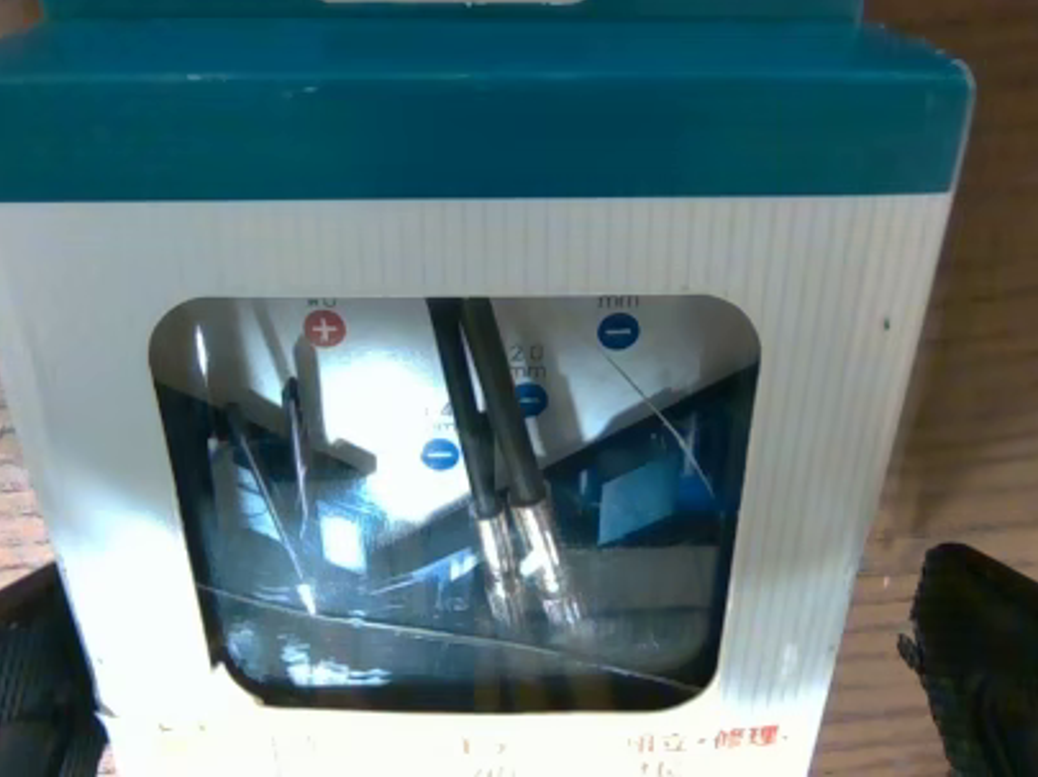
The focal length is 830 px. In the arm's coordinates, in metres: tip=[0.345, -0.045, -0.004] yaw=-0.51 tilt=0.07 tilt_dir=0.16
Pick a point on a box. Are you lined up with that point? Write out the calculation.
Box: at (439, 188)
Spot straight below the gripper: (505, 616)
Gap right in the picture ~ -0.006 m
Gap up in the picture ~ 0.054 m
Picture right, in the arm's axes = (cos(yaw), sin(yaw)) = (cos(-0.51), sin(-0.51)) = (0.873, -0.488)
Picture up, in the arm's axes = (-sin(yaw), cos(yaw)) = (0.488, 0.873)
Move = gap right * picture right + gap up * picture up = -0.006 * (0.873, -0.488) + 0.054 * (0.488, 0.873) = (0.021, 0.050) m
New position = tip + move = (0.345, -0.045) + (0.021, 0.050) = (0.366, 0.005) m
Distance to move = sqrt(0.021**2 + 0.050**2) = 0.054 m
Lined up (within 0.02 m)? 0.054 >= 0.02, so no
